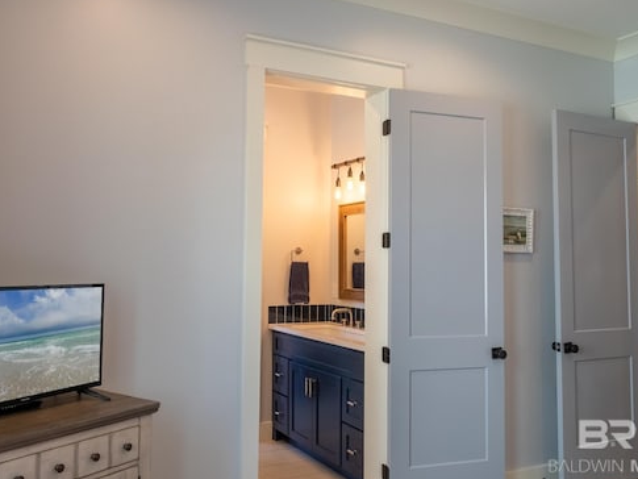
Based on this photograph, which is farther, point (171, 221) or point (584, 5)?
point (584, 5)

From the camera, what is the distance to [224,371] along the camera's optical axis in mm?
2672

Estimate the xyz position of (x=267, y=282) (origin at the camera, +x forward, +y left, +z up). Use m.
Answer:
(4.60, 0.42, -0.34)

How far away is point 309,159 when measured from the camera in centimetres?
480

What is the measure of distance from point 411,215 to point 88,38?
1.79 meters

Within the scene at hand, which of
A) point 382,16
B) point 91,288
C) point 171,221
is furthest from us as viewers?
point 382,16

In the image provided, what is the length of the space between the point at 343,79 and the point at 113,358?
1794mm

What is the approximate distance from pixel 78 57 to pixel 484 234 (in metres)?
2.28

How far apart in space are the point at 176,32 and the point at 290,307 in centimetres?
260

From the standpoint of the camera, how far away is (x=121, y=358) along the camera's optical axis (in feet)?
8.00

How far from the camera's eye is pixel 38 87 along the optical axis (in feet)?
7.55

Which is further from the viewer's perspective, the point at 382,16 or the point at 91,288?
the point at 382,16

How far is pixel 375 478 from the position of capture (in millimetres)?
3083

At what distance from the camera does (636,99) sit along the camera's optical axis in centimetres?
395

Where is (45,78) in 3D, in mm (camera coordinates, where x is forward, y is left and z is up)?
(2318, 1143, 673)

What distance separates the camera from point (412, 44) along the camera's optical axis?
3.27 m

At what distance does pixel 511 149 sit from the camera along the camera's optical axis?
359cm

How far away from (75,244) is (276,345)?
2.37 metres

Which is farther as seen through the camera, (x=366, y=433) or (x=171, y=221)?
(x=366, y=433)

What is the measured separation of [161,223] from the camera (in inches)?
100

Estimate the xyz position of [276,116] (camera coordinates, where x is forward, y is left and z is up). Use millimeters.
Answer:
(4637, 345, 1005)

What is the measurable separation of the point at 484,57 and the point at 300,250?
2073 millimetres

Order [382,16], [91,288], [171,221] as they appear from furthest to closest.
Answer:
1. [382,16]
2. [171,221]
3. [91,288]
